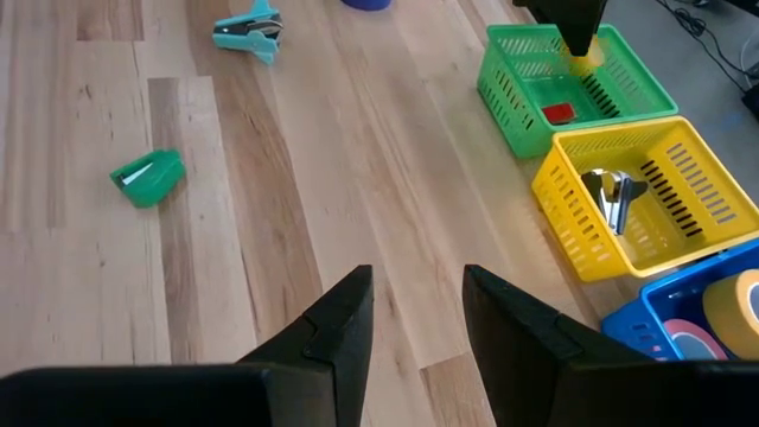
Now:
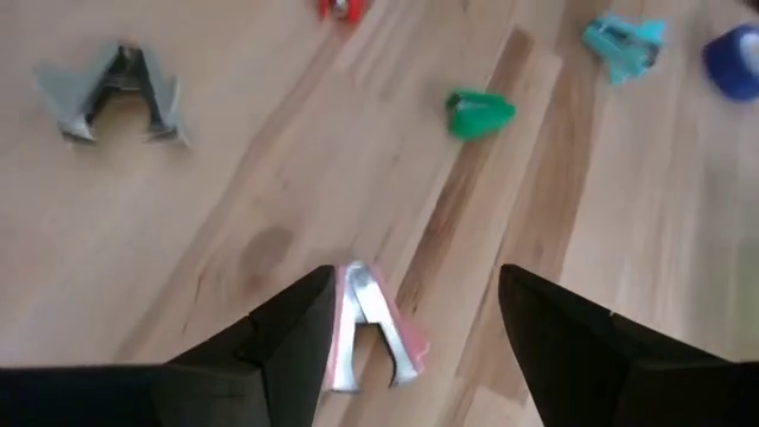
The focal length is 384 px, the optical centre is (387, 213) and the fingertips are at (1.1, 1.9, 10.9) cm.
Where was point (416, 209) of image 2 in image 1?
[147, 288]
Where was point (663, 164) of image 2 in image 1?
[348, 94]
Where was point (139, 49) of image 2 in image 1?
out of view
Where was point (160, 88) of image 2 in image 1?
out of view
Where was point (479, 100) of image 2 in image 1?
[142, 165]
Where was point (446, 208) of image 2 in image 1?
[175, 267]
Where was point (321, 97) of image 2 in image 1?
out of view
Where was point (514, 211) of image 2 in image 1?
[238, 223]
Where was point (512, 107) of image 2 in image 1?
[175, 149]
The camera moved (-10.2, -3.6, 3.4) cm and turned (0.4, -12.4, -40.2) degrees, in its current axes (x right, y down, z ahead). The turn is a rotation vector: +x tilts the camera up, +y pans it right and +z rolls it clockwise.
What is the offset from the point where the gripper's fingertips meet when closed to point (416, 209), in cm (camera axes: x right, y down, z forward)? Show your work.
Match in image 1: (147, 288)
Lens distortion: small
Corrected for the turn = (147, 288) rotated by (-0.4, 12.4, 40.2) degrees = (251, 154)
Shift in x = 251 - 416 = -165 px
Pixels from centre = 251 - 387 = -136 px
Depth = (focal length * move right - pixels from centre * move ahead) / shift = (384 * (-10.2) - (-136) * 3.4) / (-165) = (-3916.8 - (-462.4)) / (-165) = -3454.4 / (-165) = 20.9 cm
Right of the camera = (x - centre x) * depth / focal length = (416 - 387) * 20.9 / 384 = 1.6 cm
Down from the camera = (y - centre y) * depth / focal length = (209 - 213) * 20.9 / 384 = -0.2 cm
Offset = (right, down, depth) - fingertips = (1.6, -0.2, 20.9) - (1.1, 1.9, 10.9) = (0.5, -2.1, 10.0) cm
Between the fingers? no
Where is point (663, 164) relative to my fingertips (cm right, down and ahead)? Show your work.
Match in image 1: (348, 94)
Lens distortion: small
Corrected for the turn = (348, 94) rotated by (-0.4, 12.4, 40.2) degrees = (512, 125)
Shift in x = 512 - 663 = -151 px
Pixels from centre = 512 - 387 = 125 px
Depth = (focal length * move right - pixels from centre * move ahead) / shift = (384 * (-10.2) - 125 * 3.4) / (-151) = (-3916.8 - 425) / (-151) = -4341.8 / (-151) = 28.8 cm
Right of the camera ≈ 21.0 cm
Down from the camera ≈ -3.7 cm
Offset = (right, down, depth) - fingertips = (21.0, -3.7, 28.8) - (1.1, 1.9, 10.9) = (19.9, -5.6, 17.9) cm
Between the fingers? no
